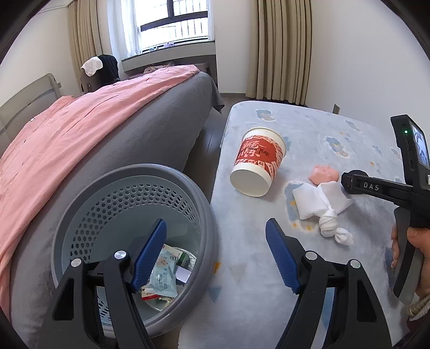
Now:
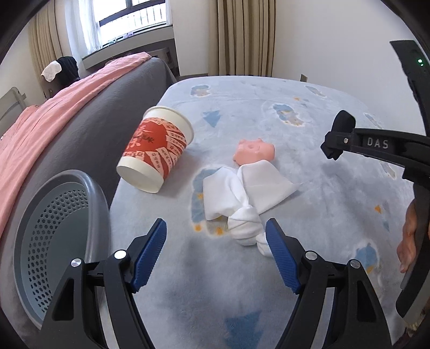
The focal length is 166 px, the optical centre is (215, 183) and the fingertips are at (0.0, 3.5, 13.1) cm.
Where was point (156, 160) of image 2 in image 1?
[271, 170]
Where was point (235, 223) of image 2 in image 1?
[326, 219]
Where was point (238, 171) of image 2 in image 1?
[318, 187]
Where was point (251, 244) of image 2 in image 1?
[331, 235]
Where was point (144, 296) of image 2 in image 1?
[256, 280]
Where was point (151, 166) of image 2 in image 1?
[269, 174]
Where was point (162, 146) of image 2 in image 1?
[274, 160]
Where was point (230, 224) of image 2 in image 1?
[322, 221]
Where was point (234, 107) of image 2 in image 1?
[298, 135]
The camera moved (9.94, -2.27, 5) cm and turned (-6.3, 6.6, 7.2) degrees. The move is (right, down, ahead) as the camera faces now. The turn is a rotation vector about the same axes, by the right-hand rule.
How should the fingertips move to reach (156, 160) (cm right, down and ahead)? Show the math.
Match in image 1: (271, 170)
Lens distortion: small
Without the rotation = (271, 170) rotated by (6.3, -6.6, -7.2) degrees = (248, 146)
Shift in x = 248 − 156 = 92 px
Pixels from centre = 248 − 215 = 33 px
Depth = (focal length × move right − pixels from centre × move ahead) ÷ shift = (166 × 9.94 − 33 × 5) ÷ 92 = (1650.04 − 165) ÷ 92 = 1485.04 ÷ 92 = 16.1 cm
Right of the camera ≈ -6.1 cm
Down from the camera ≈ -2.3 cm
Offset = (right, down, depth) − fingertips = (-6.1, -2.3, 16.1) − (0.0, 3.5, 13.1) = (-6.1, -5.8, 3.0) cm
Between the fingers? no
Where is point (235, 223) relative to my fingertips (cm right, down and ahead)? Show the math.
Match in image 1: (326, 219)
Lens distortion: too large to triangulate
Estimated depth ≈ 12.7 cm
Right of the camera = (x − centre x) × depth ÷ focal length = (235 − 215) × 12.7 ÷ 166 = 1.5 cm
Down from the camera = (y − centre y) × depth ÷ focal length = (223 − 183) × 12.7 ÷ 166 = 3.1 cm
Offset = (right, down, depth) − fingertips = (1.5, 3.1, 12.7) − (0.0, 3.5, 13.1) = (1.5, -0.4, -0.4) cm
Between the fingers? yes
